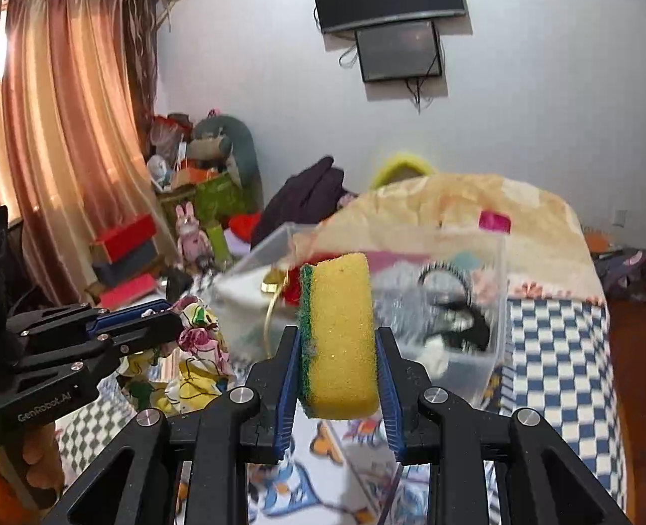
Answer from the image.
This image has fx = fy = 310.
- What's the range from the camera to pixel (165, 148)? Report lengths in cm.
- 180.0 cm
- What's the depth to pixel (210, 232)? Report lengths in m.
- 1.127 m
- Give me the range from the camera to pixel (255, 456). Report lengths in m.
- 0.065 m
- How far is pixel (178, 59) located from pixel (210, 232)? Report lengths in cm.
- 155.6 cm
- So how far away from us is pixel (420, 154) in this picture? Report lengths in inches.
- 58.2 in
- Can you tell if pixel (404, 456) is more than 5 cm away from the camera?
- yes
